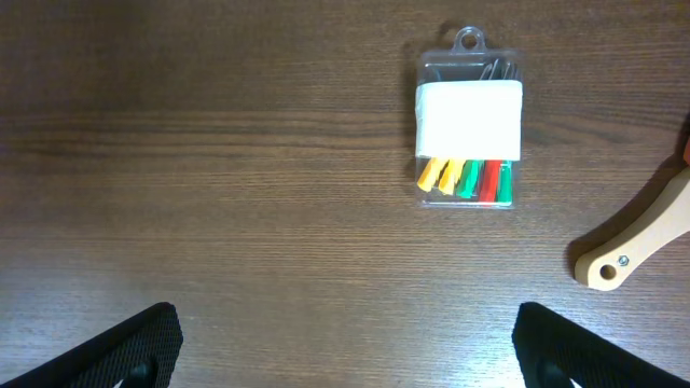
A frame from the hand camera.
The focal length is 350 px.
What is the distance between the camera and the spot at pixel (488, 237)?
approx. 26.5 cm
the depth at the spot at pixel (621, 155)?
approx. 25.6 cm
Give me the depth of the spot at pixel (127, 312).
approx. 29.0 cm
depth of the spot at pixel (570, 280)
approx. 26.0 cm
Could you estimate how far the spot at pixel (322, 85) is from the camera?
approx. 27.5 cm
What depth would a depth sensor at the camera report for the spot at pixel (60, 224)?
approx. 29.5 cm
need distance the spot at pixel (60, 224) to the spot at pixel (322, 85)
approx. 25.1 cm
